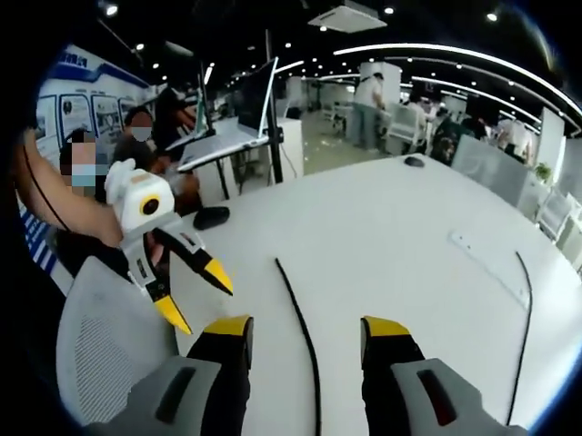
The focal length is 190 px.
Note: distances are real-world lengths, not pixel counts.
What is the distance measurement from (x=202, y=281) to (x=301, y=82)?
5.724 metres

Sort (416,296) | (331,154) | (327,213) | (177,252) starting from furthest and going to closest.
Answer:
(331,154) → (327,213) → (416,296) → (177,252)

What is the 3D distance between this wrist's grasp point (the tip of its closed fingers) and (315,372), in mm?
135

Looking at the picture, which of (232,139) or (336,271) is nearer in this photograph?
(336,271)

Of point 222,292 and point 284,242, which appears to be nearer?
point 222,292

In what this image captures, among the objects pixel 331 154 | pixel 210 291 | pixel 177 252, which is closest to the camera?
pixel 177 252

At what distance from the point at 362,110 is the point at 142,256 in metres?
3.618

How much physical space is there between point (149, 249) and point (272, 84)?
468 millimetres

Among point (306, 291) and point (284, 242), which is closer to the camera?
point (306, 291)

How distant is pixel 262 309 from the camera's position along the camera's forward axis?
10.44 inches

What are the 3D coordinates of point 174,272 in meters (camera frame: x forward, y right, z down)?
(0.321, -0.253, 0.093)

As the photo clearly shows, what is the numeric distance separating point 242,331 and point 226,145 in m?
0.511

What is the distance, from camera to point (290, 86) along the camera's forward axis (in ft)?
13.934

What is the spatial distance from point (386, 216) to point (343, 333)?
30.5cm

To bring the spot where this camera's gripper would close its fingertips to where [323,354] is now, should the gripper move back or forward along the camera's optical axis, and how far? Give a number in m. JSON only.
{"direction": "forward", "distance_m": 0.081}

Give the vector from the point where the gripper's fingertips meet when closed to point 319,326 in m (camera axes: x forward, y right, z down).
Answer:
(0.115, 0.024, 0.078)

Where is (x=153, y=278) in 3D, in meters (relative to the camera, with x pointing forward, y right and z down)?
(0.159, -0.159, 0.057)

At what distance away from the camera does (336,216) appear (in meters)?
0.439

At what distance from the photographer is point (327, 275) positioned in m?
0.311

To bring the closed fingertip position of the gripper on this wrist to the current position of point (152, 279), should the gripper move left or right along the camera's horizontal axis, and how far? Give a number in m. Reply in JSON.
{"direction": "left", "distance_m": 0.164}

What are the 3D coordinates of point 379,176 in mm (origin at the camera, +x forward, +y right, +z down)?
(618, 280, -174)

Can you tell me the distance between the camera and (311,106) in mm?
4714

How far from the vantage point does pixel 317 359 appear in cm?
20.2

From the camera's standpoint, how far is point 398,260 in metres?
0.324

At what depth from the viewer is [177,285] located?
0.968 feet

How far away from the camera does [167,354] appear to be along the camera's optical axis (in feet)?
0.656

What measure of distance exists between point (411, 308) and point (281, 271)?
22.5 cm
